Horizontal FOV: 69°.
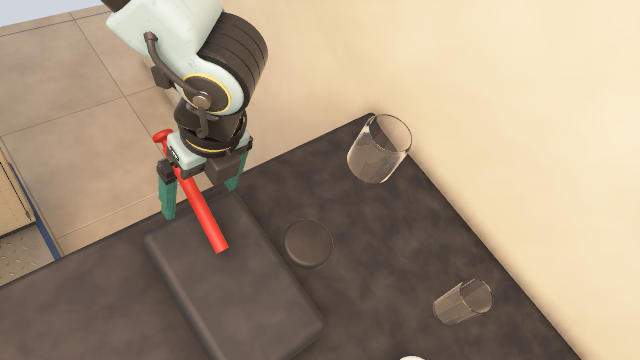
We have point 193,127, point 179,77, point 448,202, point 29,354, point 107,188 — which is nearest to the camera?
point 179,77

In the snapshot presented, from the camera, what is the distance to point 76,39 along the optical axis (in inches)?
76.40

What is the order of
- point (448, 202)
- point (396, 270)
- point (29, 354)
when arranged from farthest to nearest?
point (448, 202), point (396, 270), point (29, 354)

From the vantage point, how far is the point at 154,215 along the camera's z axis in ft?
2.381

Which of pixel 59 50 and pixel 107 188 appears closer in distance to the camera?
pixel 107 188

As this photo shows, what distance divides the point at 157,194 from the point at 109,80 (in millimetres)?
553

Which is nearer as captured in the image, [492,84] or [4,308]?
[4,308]

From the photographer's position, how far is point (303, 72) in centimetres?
111.3

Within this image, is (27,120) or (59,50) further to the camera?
(59,50)

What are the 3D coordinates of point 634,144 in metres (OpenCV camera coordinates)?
(0.407, -0.046, 0.607)

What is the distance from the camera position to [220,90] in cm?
38.4

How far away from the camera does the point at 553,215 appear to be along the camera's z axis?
0.744 meters

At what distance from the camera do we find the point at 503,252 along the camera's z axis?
85.8 cm

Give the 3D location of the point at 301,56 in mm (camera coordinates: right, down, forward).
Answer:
(-43, -288, 1093)

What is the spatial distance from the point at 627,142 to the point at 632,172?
4.3 cm

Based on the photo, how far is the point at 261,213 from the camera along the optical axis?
2.552 ft

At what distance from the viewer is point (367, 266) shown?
784mm

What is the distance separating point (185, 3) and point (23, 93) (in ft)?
5.680

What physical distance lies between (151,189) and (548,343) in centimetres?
137.0

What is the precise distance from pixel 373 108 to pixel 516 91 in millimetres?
325

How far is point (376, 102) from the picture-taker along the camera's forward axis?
3.141ft

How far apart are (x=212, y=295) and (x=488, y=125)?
1.663 feet

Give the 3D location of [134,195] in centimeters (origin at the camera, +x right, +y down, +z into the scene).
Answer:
(-66.3, 5.5, 167.4)
